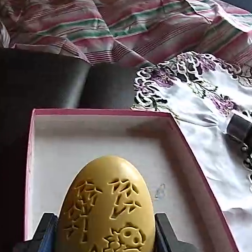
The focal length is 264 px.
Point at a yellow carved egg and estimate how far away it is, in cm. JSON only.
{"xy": [105, 238], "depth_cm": 9.6}
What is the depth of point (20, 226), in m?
0.24
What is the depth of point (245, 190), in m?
0.32
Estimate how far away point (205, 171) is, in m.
0.33
